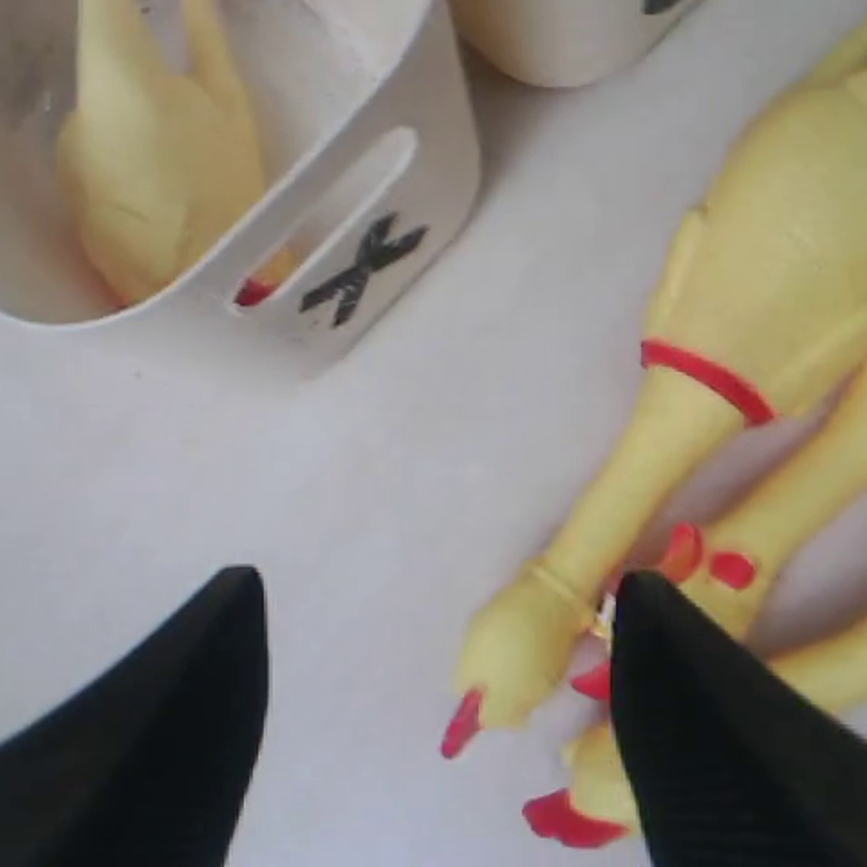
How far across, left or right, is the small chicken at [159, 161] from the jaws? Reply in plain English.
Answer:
Probably 4.1 in left.
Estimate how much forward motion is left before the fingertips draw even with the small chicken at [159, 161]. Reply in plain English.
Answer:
9.6 in or so.
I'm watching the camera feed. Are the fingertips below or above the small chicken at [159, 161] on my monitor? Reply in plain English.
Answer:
In the frame, the fingertips are below the small chicken at [159, 161].
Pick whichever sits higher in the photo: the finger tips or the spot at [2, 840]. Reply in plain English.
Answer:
The finger tips are higher in the photo.
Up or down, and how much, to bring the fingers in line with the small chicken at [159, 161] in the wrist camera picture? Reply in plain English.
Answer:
A correction of 1.4 in up.
